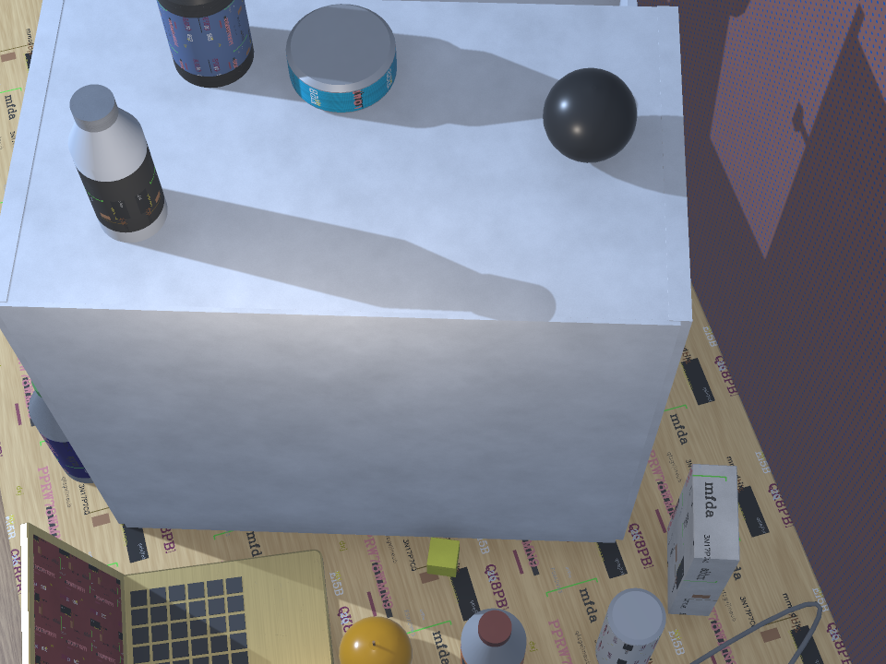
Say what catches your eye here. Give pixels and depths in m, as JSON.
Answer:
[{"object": "bottle", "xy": [493, 638], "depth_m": 1.306}, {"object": "ball", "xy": [590, 115], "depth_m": 1.073}]

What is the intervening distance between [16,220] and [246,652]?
0.534 meters

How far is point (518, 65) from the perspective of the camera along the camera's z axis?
3.844 feet

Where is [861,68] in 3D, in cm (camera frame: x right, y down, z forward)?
(38.9, -24.5, 137.3)

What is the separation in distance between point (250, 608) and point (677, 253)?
2.023ft

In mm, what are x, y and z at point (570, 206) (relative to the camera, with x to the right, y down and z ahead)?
(96, -95, 1113)

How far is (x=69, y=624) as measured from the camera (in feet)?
4.416

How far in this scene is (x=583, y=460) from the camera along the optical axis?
1.307m

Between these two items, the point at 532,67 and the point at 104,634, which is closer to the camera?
the point at 532,67

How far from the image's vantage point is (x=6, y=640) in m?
2.120

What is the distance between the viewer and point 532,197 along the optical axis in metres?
1.117

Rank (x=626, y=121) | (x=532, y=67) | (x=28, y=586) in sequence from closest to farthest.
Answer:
(x=626, y=121) < (x=532, y=67) < (x=28, y=586)

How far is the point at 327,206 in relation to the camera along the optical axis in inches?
43.88

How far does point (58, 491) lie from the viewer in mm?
1533

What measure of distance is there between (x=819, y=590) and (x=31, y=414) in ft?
2.609

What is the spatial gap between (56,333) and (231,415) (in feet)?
0.607

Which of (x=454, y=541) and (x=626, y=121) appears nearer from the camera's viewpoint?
(x=626, y=121)

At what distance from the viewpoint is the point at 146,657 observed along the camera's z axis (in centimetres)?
144.2
